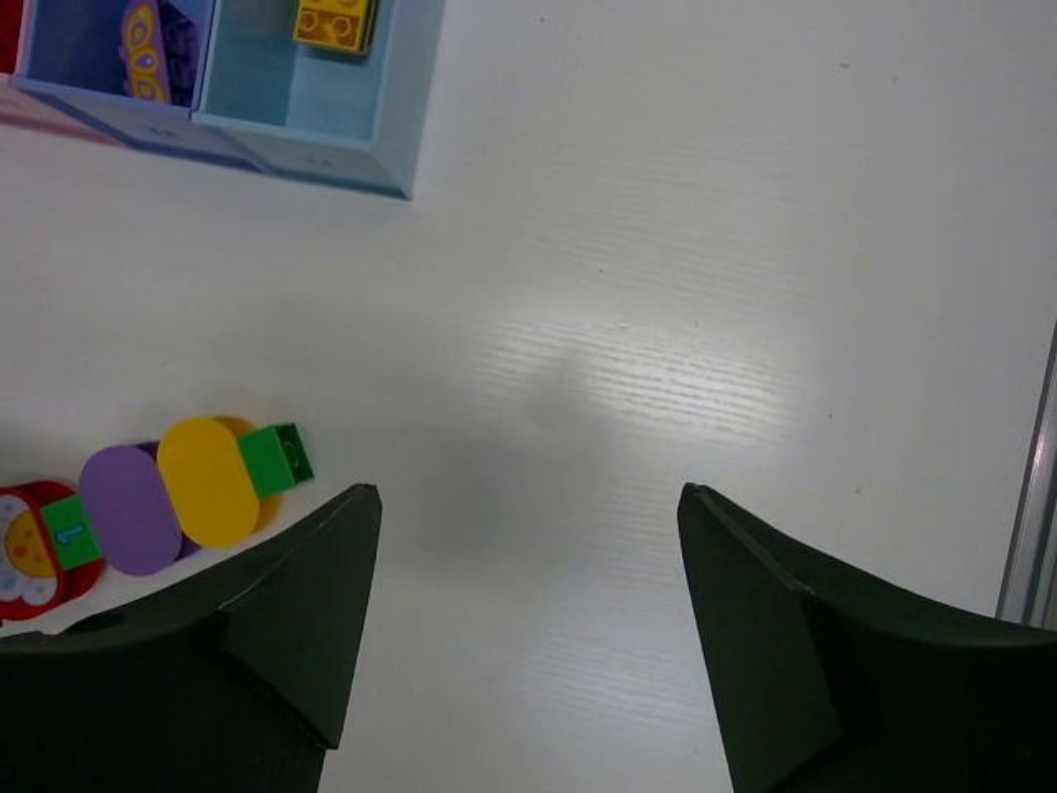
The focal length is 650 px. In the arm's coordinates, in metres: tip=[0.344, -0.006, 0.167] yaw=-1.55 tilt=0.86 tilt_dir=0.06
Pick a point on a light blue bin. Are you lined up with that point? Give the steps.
Light blue bin: pixel (324, 116)
Going straight down, the gripper lands at: (548, 449)
Error right in the picture ~ -0.111 m
Error up in the picture ~ 0.168 m
Picture right, in the arm's axes = (cos(yaw), sin(yaw)) = (cos(-1.55), sin(-1.55)) = (0.021, -1.000)
Picture up, in the arm's axes = (-sin(yaw), cos(yaw)) = (1.000, 0.021)
Move = error right * picture right + error up * picture up = -0.111 * (0.021, -1.000) + 0.168 * (1.000, 0.021) = (0.166, 0.115) m
New position = tip + move = (0.344, -0.006) + (0.166, 0.115) = (0.510, 0.109) m
Distance to move = sqrt(0.166**2 + 0.115**2) = 0.202 m
Lined up (within 0.02 m)? 0.202 >= 0.02, so no
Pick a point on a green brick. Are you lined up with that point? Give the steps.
Green brick: pixel (68, 524)
Going straight down, the gripper lands at: (548, 449)
Error right in the picture ~ -0.222 m
Error up in the picture ~ -0.030 m
Picture right, in the arm's axes = (cos(yaw), sin(yaw)) = (cos(-1.55), sin(-1.55)) = (0.021, -1.000)
Picture up, in the arm's axes = (-sin(yaw), cos(yaw)) = (1.000, 0.021)
Move = error right * picture right + error up * picture up = -0.222 * (0.021, -1.000) + (-0.030) * (1.000, 0.021) = (-0.035, 0.221) m
New position = tip + move = (0.344, -0.006) + (-0.035, 0.221) = (0.309, 0.215) m
Distance to move = sqrt((-0.035)**2 + 0.221**2) = 0.224 m
Lined up (within 0.02 m)? 0.224 >= 0.02, so no
